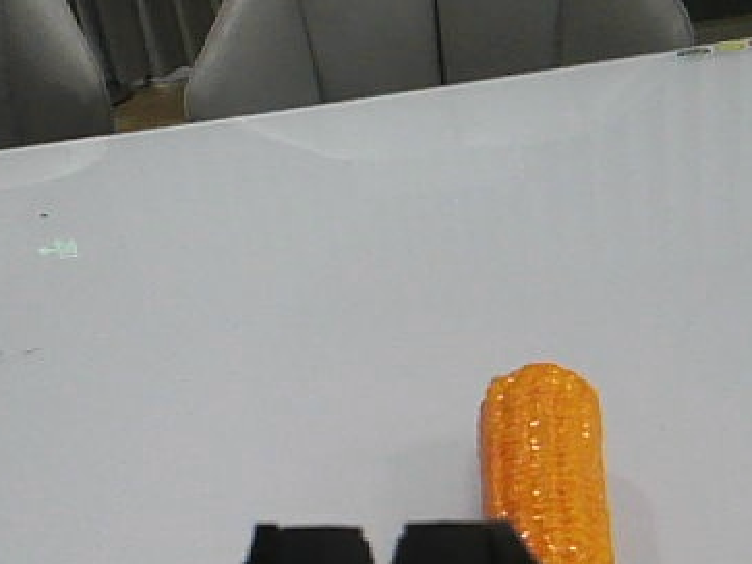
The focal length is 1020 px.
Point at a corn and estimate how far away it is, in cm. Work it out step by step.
Position in the image: (543, 463)
Opposite edges: (483, 510), (605, 498)
Span in pixels = sqrt((605 - 483)^2 + (510 - 498)^2) = 123 px
Real span ≈ 4.0 cm
Depth = focal length * real span / span in pixels = 1020 * 4.0 / 123 = 33.2 cm
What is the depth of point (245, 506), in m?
0.41
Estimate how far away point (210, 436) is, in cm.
46.2
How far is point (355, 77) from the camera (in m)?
1.05
